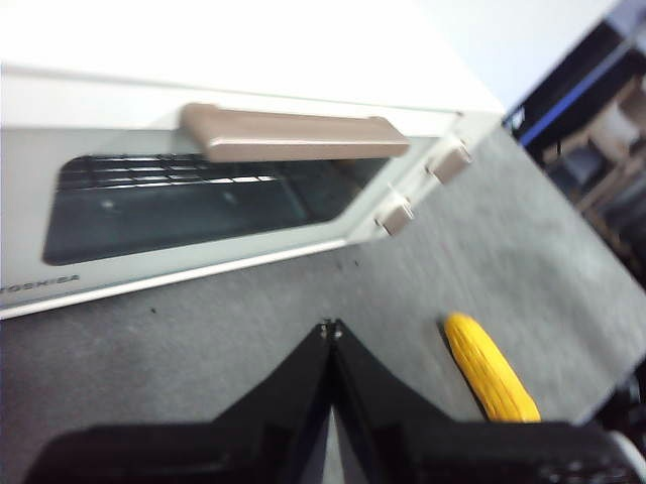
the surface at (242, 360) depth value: 0.350 m.
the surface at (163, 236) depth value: 0.322 m.
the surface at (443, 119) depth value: 0.329 m.
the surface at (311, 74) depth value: 0.244 m.
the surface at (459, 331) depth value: 0.468 m.
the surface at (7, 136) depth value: 0.174 m.
